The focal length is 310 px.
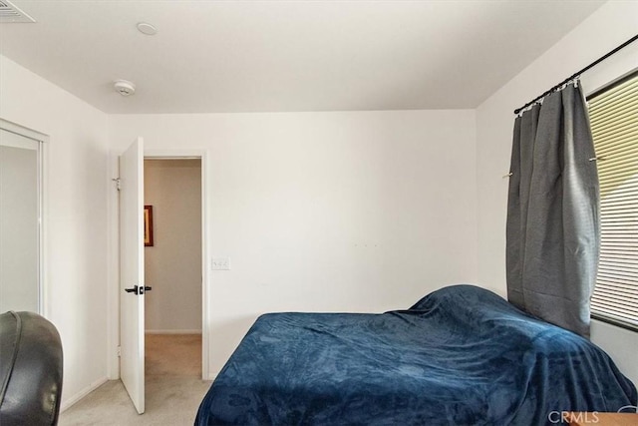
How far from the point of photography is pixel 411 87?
2455 mm

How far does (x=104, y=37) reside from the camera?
1771 mm

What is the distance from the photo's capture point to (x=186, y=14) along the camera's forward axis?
1.58 m

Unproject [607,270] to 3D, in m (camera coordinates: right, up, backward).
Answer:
(1.47, -0.29, -1.58)

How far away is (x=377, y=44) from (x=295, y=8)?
565 millimetres

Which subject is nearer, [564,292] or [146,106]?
[564,292]

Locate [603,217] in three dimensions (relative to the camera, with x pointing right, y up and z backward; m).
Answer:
(1.49, -0.03, -1.62)

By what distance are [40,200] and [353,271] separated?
2549mm

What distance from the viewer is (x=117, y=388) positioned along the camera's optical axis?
2.73 metres

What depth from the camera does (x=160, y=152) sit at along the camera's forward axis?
2938 millimetres

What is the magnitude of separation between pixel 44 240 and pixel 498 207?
3520 mm

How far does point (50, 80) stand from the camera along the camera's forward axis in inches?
90.3

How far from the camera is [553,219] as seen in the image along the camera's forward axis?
1731 mm

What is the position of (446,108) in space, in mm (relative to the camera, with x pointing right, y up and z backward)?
(1180, 972, -2877)

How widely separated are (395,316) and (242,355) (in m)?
1.26

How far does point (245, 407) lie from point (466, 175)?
8.43ft

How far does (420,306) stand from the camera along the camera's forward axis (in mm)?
2584

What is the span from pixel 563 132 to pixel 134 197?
9.70 ft

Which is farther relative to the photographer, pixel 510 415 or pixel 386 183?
pixel 386 183

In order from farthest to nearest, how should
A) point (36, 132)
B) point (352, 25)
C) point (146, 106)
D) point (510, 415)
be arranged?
1. point (146, 106)
2. point (36, 132)
3. point (352, 25)
4. point (510, 415)

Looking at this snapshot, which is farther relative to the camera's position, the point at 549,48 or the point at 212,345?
the point at 212,345

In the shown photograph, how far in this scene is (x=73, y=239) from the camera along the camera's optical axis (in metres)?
2.54

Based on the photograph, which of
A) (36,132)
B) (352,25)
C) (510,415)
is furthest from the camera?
(36,132)
